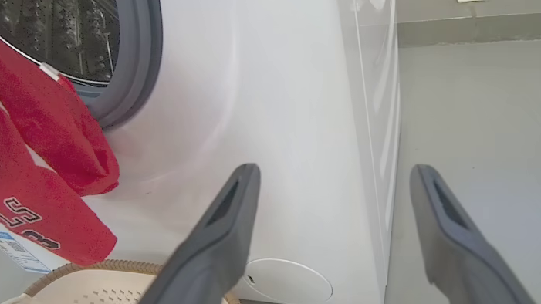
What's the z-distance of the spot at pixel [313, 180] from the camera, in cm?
around 29 centimetres
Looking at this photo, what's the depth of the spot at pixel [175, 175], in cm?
around 35 centimetres
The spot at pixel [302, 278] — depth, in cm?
around 40 centimetres
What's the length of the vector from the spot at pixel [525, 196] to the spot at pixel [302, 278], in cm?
around 34 centimetres
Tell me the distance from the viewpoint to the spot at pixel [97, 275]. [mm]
around 450 millimetres
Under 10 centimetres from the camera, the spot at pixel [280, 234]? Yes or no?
no
